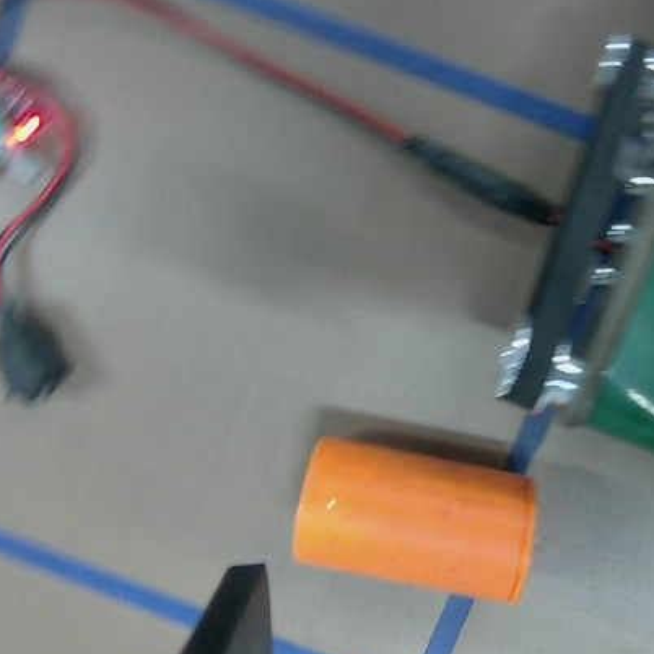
Report fingertip-to-orange cylinder range.
101 millimetres
